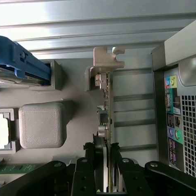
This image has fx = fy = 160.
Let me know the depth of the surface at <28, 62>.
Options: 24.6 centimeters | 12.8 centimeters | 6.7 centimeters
12.8 centimeters
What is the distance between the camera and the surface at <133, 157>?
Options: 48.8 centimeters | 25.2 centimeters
25.2 centimeters
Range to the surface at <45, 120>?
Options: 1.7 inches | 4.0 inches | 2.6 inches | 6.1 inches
4.0 inches
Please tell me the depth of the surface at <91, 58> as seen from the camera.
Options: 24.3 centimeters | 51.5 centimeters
24.3 centimeters
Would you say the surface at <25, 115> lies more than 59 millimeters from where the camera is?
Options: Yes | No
Yes
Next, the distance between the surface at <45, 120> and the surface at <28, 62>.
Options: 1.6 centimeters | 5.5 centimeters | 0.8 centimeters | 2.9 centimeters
5.5 centimeters
